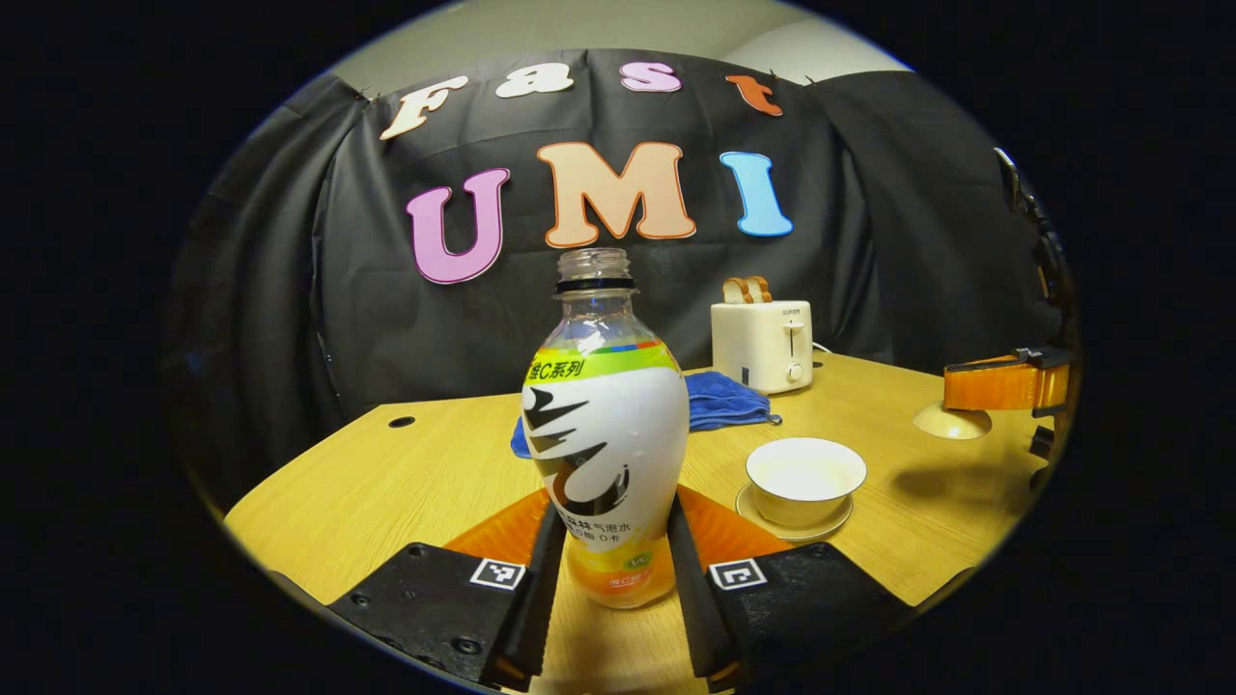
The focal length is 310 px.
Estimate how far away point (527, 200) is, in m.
0.593
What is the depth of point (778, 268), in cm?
70.0
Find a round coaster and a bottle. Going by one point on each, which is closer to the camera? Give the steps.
Round coaster: at (744, 505), depth ≈ 18.2 cm
Bottle: at (606, 411), depth ≈ 8.4 cm
Compare the depths: 8.4 < 18.2
Closer: bottle
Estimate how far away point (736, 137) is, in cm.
63.2
